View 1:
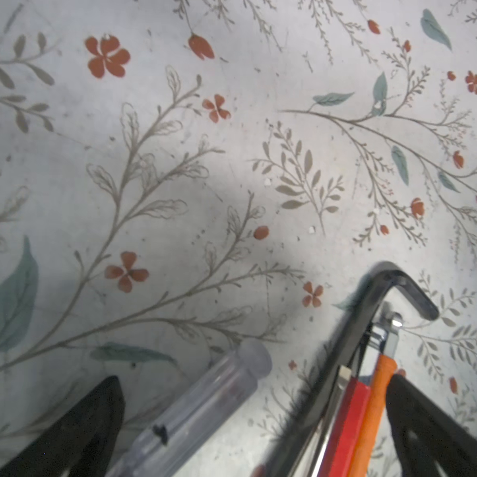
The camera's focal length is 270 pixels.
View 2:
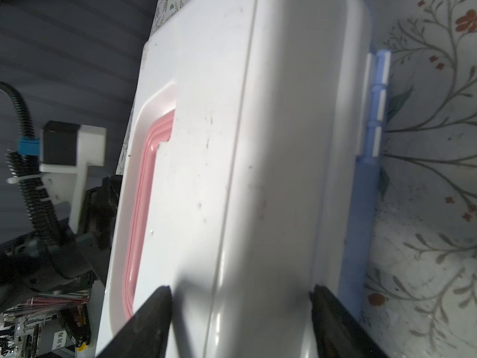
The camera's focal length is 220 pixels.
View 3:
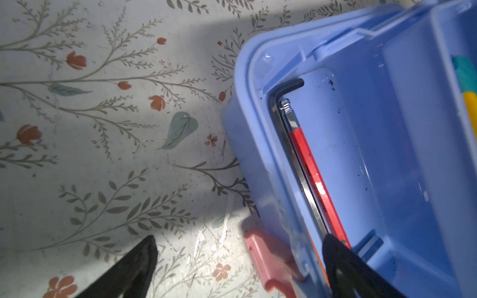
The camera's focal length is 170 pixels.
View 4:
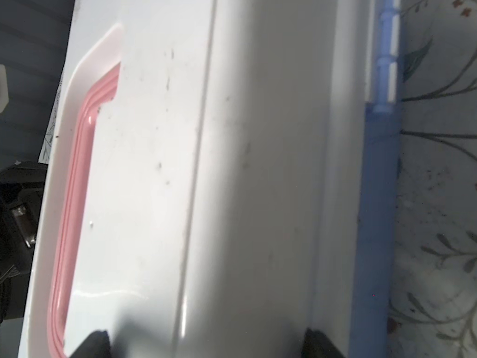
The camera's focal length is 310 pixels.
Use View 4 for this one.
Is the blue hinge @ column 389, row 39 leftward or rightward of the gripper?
right
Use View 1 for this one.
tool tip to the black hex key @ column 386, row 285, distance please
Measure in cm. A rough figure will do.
about 9cm
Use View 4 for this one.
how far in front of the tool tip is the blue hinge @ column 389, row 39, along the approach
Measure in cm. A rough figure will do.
about 5cm
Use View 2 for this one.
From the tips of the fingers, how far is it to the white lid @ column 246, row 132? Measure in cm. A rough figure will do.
about 7cm
